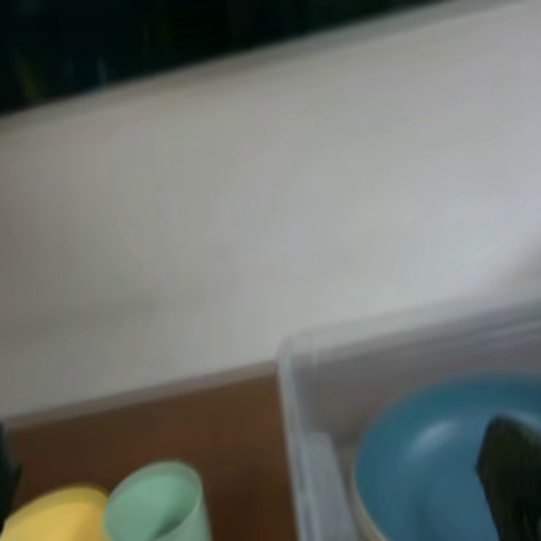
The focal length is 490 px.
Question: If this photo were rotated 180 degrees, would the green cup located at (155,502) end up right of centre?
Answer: Yes

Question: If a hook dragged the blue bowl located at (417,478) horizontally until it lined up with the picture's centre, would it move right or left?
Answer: Left

